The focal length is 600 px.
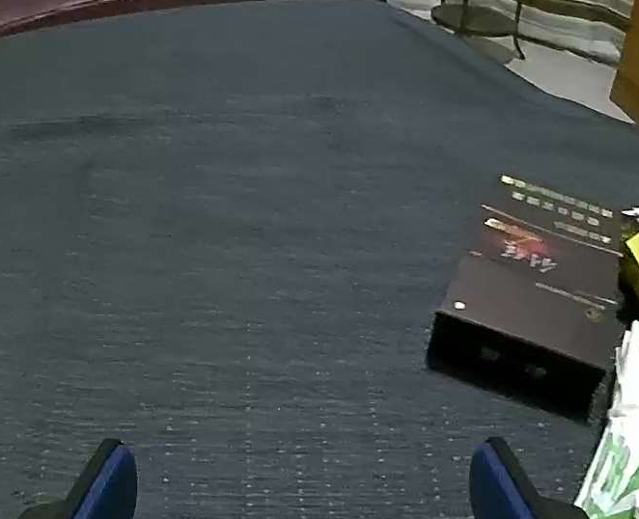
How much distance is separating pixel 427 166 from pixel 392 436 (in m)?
0.14

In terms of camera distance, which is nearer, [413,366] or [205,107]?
[413,366]

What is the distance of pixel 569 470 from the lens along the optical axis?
15.3 cm

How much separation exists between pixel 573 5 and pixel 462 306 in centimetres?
206.3

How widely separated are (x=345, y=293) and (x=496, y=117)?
152mm

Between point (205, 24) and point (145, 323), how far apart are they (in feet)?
1.06

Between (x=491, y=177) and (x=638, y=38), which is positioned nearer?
(x=491, y=177)

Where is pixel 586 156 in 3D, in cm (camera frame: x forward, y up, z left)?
(27.4, 5.3, -13.3)

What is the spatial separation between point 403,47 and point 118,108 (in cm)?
22.7

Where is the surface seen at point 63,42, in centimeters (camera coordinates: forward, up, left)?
(41.9, 17.4, 20.0)

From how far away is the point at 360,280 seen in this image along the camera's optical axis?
8.19 inches

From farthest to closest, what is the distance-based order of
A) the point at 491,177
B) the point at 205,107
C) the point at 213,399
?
the point at 205,107, the point at 491,177, the point at 213,399

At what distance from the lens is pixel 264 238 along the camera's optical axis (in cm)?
22.3

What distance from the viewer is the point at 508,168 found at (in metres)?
0.26

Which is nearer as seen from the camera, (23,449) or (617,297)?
(23,449)

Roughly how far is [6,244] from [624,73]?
181.1cm

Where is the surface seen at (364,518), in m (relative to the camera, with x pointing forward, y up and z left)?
(0.142, -0.066, -0.012)

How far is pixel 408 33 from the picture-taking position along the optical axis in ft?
1.48

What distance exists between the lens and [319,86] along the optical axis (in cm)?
35.7

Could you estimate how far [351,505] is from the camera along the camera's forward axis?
14.6 cm

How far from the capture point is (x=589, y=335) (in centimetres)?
16.4

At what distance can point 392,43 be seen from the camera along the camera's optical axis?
1.408 feet

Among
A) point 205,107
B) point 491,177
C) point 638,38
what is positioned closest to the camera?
point 491,177
